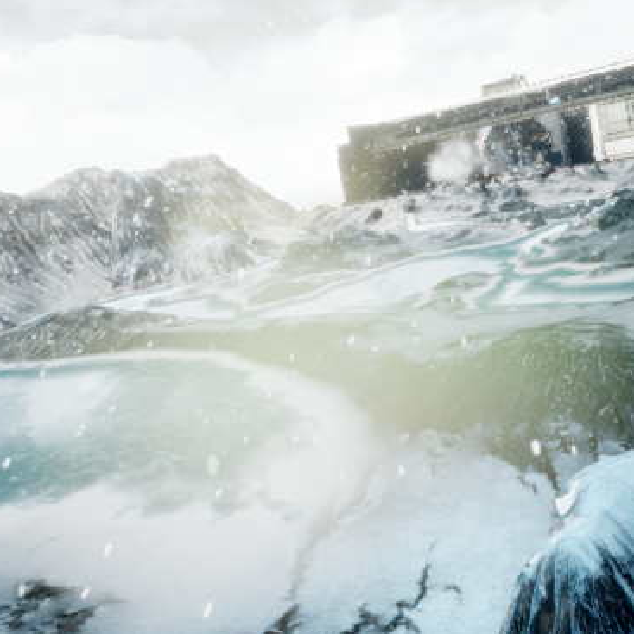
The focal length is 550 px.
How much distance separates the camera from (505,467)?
5307mm

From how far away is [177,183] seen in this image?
29306 millimetres

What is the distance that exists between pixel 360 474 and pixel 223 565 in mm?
1633

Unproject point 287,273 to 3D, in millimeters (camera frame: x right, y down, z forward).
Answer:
(-987, -1476, 17766)

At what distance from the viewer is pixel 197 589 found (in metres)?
4.78

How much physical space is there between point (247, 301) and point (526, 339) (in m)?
9.67

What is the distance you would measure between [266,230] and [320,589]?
2499cm

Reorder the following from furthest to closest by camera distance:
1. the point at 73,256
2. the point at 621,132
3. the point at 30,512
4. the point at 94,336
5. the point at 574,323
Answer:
the point at 621,132, the point at 73,256, the point at 94,336, the point at 574,323, the point at 30,512

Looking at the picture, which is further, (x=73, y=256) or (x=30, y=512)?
(x=73, y=256)

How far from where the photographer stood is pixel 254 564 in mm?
4979

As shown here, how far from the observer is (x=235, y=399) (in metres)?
9.09

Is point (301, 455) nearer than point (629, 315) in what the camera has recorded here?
Yes

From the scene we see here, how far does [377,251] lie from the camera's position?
17825 millimetres

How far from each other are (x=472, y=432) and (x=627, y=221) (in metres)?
10.3

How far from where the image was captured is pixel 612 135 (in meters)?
26.2

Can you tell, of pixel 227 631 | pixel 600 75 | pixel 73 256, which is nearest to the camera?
pixel 227 631

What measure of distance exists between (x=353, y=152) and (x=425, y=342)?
27331mm

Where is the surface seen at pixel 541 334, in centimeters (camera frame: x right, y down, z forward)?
(266, 16, 685)

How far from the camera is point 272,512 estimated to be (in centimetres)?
575

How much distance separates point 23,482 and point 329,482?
4421 mm

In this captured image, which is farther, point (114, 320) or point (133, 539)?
point (114, 320)

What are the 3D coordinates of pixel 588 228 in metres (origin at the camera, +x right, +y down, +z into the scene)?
(6.97, -2.37, 14.55)

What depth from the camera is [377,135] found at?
34142 millimetres
